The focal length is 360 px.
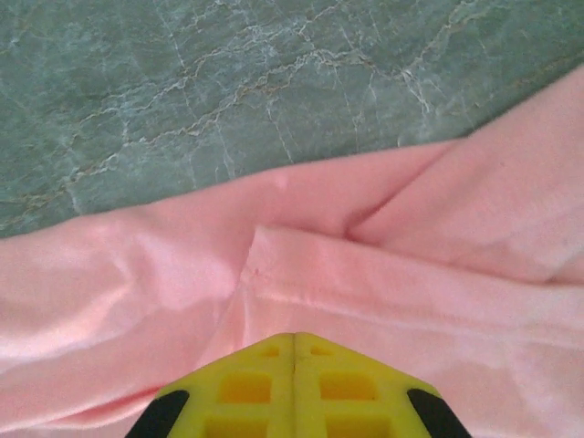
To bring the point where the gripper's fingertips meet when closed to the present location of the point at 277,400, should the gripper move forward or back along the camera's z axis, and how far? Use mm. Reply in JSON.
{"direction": "back", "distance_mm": 33}

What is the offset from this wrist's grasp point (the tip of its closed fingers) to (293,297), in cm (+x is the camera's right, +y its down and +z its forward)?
(-0.1, -0.7, 3.0)

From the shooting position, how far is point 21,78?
14.7 centimetres

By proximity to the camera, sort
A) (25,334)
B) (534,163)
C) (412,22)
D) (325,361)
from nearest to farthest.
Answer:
(325,361) < (534,163) < (412,22) < (25,334)

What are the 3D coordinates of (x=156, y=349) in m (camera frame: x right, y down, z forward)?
(-0.058, 0.056, 0.148)

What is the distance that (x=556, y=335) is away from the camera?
12.5 centimetres

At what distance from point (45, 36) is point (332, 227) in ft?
0.459

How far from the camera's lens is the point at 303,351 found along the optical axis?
0.079 metres

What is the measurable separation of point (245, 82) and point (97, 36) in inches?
2.51

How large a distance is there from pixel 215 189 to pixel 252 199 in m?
0.015

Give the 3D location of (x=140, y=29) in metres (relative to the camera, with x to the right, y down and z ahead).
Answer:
(-0.062, -0.074, 0.140)

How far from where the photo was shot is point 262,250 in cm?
12.3

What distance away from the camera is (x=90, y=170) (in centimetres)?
14.9

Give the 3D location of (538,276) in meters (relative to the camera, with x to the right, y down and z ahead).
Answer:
(0.079, 0.020, 0.115)

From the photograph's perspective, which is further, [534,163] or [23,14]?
[23,14]

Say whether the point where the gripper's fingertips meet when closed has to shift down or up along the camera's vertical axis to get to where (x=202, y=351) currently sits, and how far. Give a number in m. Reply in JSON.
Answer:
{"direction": "down", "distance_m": 0.021}

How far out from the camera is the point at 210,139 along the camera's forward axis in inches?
5.62

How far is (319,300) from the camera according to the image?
0.124 meters

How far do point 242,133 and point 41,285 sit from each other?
4.10 inches

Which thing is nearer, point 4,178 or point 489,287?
point 489,287

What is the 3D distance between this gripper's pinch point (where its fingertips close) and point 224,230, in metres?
0.059

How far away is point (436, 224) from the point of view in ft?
0.389

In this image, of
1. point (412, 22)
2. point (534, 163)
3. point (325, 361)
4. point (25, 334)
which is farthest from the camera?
point (25, 334)

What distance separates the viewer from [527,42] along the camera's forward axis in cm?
12.8

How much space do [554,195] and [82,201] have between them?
6.90 inches

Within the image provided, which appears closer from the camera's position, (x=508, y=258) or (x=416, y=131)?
(x=508, y=258)

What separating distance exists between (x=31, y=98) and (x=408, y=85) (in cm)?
15.4
